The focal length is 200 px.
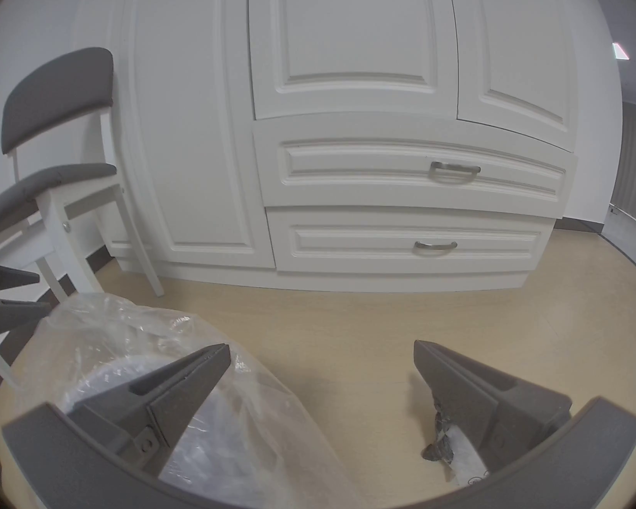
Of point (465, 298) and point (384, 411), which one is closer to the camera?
point (384, 411)

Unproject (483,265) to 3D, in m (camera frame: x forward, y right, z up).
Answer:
(0.448, 0.448, -0.033)

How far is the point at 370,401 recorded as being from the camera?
12.30 inches

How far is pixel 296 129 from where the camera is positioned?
1.095 ft

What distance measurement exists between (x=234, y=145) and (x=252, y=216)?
0.166 metres

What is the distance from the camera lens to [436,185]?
1.157ft

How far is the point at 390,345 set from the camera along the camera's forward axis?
1.352ft

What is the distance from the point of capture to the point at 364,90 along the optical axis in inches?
11.41

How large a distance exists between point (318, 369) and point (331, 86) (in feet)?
1.787

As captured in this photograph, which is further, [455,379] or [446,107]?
[446,107]

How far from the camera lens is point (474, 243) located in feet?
1.370

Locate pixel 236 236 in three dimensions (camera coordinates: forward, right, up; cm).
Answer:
(49.4, -21.1, 4.5)

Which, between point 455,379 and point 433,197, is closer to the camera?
point 455,379

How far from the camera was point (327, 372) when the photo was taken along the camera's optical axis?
370 millimetres

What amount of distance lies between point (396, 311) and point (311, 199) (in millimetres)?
353

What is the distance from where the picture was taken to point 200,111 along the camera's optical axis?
0.330 metres

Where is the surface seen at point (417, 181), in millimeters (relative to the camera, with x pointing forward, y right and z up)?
(356, 198, 142)

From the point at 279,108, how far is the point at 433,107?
0.959ft

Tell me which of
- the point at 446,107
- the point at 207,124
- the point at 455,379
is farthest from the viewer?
the point at 207,124

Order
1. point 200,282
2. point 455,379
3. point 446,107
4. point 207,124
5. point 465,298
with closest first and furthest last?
point 455,379, point 446,107, point 207,124, point 465,298, point 200,282

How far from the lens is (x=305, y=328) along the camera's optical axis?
1.538ft

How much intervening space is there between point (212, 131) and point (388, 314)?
23.48 inches

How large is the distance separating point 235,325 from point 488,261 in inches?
27.10
